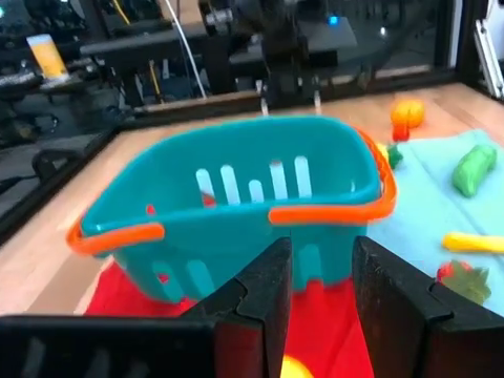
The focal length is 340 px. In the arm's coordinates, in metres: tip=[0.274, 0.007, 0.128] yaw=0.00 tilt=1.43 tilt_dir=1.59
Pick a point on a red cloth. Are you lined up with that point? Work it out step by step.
Red cloth: pixel (326, 344)
Spot straight below the gripper: below the picture
Error right in the picture ≈ -0.006 m
Error up in the picture ≈ 0.067 m
Picture right, in the arm's axes = (cos(yaw), sin(yaw)) = (cos(0.00), sin(0.00)) = (1.000, 0.000)
Picture up, in the arm's axes = (-sin(yaw), cos(yaw)) = (0.000, 1.000)
Move = error right * picture right + error up * picture up = -0.006 * (1.000, 0.000) + 0.067 * (0.000, 1.000) = (-0.006, 0.067) m
Target = tip + move = (0.274, 0.007) + (-0.006, 0.067) = (0.268, 0.074) m
Distance to move = sqrt((-0.006)^2 + 0.067^2) = 0.067 m
Lined up (within 0.02 m)? 0.067 >= 0.02, so no
